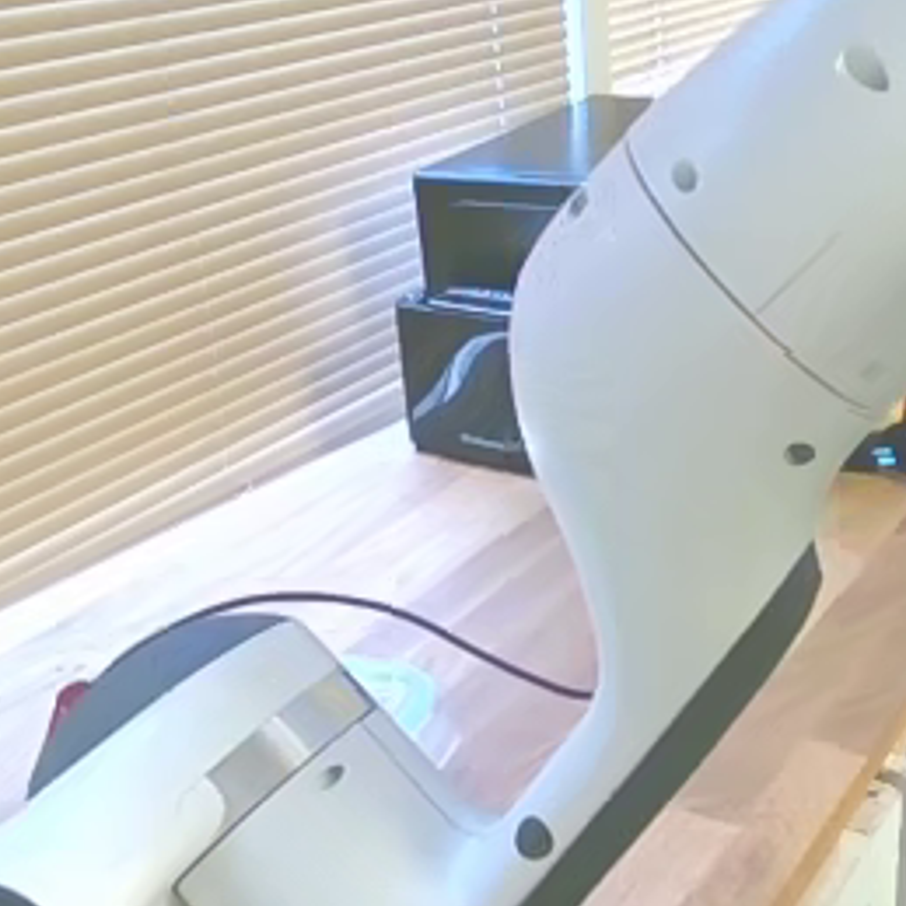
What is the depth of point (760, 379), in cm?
35.1
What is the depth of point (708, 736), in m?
0.409
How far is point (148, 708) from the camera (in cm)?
46.3
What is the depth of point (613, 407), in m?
0.364
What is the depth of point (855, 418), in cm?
37.2
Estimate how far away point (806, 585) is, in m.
0.409
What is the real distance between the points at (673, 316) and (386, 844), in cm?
21.8
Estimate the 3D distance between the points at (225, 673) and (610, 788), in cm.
14.1
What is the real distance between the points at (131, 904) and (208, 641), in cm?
8.9
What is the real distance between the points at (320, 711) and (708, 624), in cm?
15.7
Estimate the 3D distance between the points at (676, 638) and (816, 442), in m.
0.069
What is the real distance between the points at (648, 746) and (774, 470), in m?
0.097
